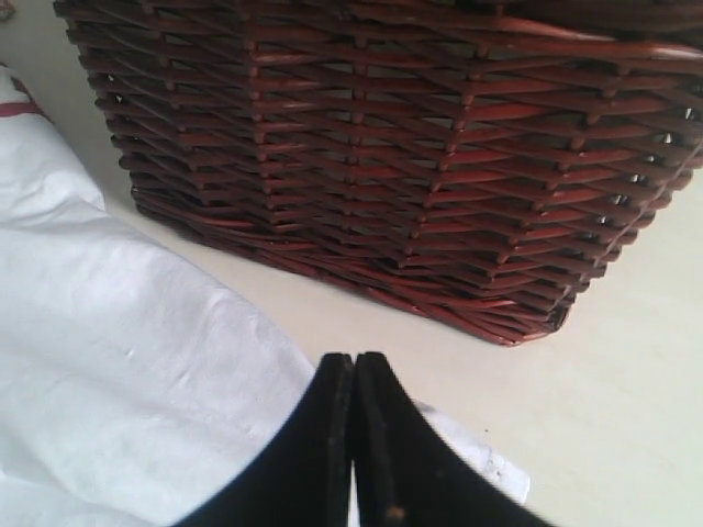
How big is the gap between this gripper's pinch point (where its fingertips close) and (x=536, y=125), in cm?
12.9

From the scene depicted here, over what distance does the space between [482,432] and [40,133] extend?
0.358 meters

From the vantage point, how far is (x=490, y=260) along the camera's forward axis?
27.4cm

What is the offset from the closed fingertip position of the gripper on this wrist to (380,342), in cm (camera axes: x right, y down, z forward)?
(1.7, 2.6, 20.4)

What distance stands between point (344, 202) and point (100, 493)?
7.19 inches

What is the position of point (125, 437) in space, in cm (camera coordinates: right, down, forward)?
(-11.3, 9.9, 27.7)

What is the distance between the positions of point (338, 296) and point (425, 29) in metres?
0.192

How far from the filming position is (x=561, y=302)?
300 mm

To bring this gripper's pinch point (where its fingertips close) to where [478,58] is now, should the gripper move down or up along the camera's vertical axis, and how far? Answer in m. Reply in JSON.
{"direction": "up", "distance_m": 0.095}

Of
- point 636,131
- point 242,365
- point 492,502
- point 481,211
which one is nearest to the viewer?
point 492,502

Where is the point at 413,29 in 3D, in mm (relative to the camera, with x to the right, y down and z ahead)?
(22, -72, 182)

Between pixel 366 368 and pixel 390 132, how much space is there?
13.5 centimetres

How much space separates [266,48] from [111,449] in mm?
208

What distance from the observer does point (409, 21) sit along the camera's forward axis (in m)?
0.176

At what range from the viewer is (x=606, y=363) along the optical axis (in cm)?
32.8

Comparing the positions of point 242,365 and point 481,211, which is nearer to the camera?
point 481,211

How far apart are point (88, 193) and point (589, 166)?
309mm

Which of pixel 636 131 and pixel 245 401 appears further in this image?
pixel 245 401

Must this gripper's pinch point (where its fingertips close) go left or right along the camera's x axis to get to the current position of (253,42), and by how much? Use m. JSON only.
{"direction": "left", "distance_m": 0.037}

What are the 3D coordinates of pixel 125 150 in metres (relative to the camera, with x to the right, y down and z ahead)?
(-0.124, -0.051, 0.304)

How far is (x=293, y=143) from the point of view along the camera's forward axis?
0.817ft

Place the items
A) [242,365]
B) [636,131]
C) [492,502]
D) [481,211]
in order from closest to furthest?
[492,502], [636,131], [481,211], [242,365]

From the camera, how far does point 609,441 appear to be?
0.991 ft

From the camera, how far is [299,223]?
30.4 cm

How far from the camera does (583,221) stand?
239mm

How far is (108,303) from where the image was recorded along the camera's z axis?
1.053 ft

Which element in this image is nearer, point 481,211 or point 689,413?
point 481,211
